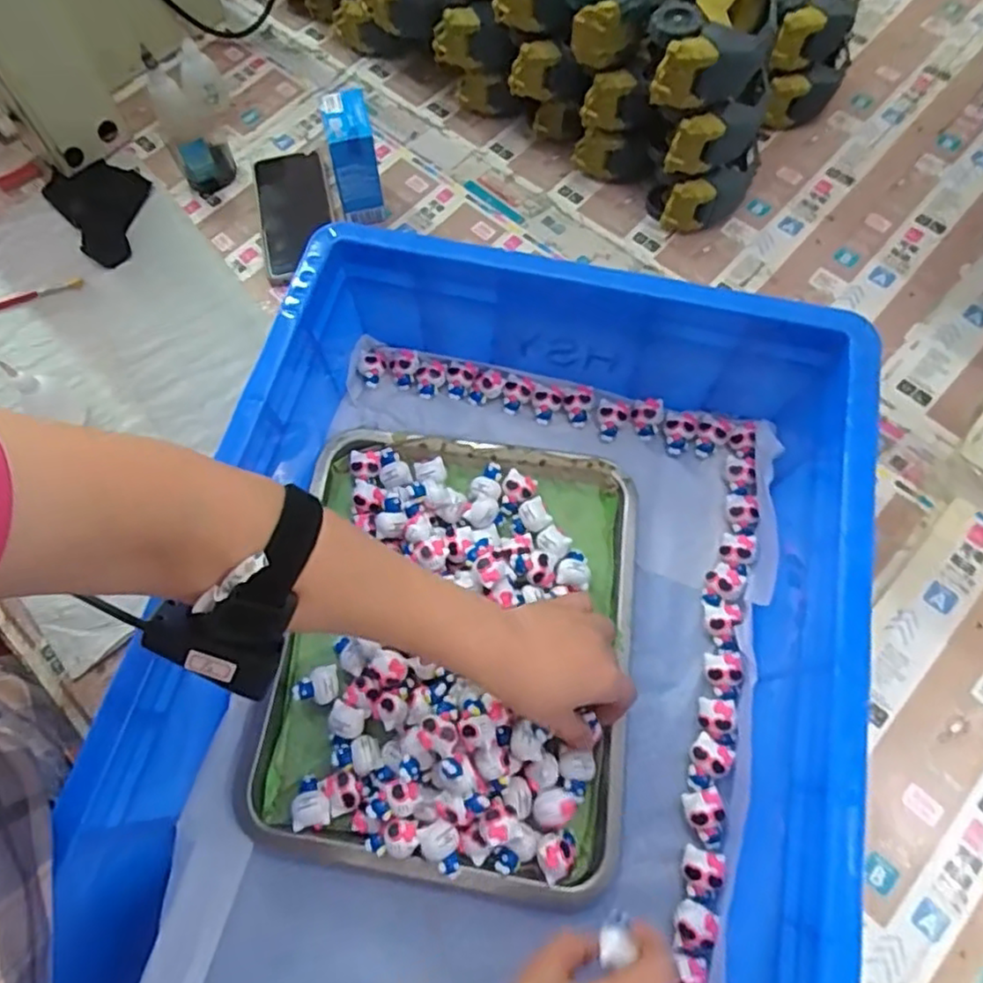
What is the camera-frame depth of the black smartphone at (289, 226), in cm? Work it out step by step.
Opposite edges: (271, 157), (286, 283)
Actual size parallel to the image plane ~ 13.3 cm
Apparent size = sqrt((286 - 271)**2 + (283 - 157)**2) = 127 px
Focal length ~ 660 px
Depth = focal length * actual size / apparent size = 660 * 13.3 / 127 = 69.1 cm
